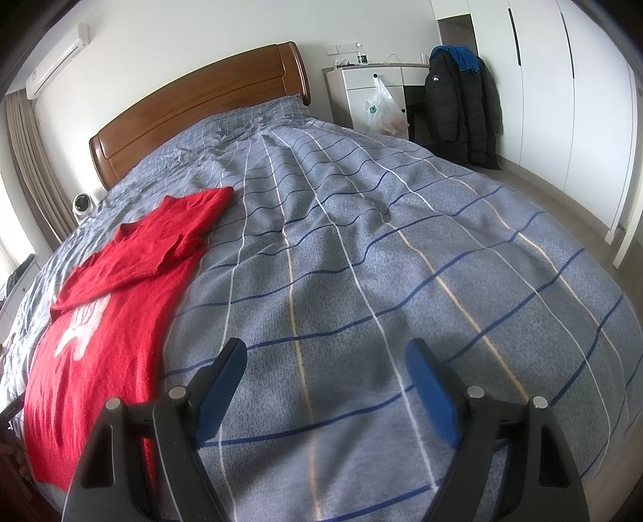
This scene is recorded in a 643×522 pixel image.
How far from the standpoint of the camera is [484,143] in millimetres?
1251

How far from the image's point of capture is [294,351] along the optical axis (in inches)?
5.17

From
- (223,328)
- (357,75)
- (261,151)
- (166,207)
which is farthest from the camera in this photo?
(357,75)

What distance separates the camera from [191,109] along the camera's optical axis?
122.1 cm

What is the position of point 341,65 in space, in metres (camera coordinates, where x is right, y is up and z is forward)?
(0.127, 1.568, 1.335)

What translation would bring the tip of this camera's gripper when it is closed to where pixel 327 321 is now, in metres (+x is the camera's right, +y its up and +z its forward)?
(0.000, 0.009, 0.018)

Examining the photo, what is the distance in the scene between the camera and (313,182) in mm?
299

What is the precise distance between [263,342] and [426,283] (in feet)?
0.337

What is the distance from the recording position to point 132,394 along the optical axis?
11.5 centimetres

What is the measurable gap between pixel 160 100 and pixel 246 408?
6.529 ft

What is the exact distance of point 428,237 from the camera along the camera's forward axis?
0.532 feet

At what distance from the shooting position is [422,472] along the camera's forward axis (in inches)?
2.62

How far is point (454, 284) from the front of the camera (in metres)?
0.129

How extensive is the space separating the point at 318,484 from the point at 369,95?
1.678 metres

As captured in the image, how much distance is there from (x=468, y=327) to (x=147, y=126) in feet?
6.689

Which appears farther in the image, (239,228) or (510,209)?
(239,228)

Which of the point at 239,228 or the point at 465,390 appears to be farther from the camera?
the point at 239,228

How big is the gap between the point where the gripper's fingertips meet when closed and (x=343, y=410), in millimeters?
37

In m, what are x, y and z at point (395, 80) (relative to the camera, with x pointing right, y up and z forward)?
(0.449, 1.243, 1.161)

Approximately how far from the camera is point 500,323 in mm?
99

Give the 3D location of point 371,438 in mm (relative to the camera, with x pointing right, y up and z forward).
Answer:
(21, -71, 91)

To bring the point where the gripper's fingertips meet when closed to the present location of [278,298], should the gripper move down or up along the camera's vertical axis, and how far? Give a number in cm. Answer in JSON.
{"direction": "up", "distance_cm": 2.1}

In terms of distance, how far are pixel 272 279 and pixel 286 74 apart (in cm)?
178.4

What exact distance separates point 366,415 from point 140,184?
1.353 m

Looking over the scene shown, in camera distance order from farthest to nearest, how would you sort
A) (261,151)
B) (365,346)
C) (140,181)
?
(140,181) → (261,151) → (365,346)

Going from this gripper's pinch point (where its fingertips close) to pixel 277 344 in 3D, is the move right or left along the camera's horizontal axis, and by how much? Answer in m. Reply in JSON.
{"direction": "left", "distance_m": 0.028}

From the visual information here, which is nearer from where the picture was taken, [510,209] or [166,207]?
[510,209]
